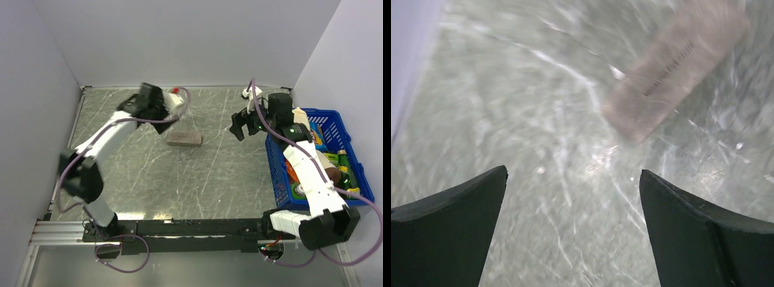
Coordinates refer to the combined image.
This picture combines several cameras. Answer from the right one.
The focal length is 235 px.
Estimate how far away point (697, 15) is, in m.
0.222
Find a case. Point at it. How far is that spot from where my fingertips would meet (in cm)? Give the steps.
Where the fingertips would meet: pixel (572, 172), depth ~ 14.9 cm
Case: pixel (678, 65), depth ~ 23.6 cm
Ahead = object depth - fingertip depth = 23.6 - 14.9 = 8.7 cm
Right of the fingertips ~ 10.4 cm
Down from the fingertips ~ -9.8 cm
Distance = sqrt(ahead**2 + right**2 + down**2) = sqrt(8.7**2 + 10.4**2 + (-9.8)**2) = 16.7 cm
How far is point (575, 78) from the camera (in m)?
0.311
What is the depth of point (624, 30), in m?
0.279
